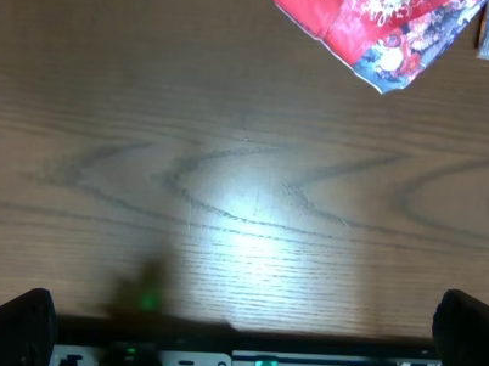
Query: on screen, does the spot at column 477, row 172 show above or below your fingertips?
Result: above
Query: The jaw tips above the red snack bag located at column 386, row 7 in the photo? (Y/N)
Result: N
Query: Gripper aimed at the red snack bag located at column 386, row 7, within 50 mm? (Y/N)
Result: N
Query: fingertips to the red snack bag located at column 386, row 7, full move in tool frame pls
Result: 92 mm to the right, 56 mm up and 199 mm forward
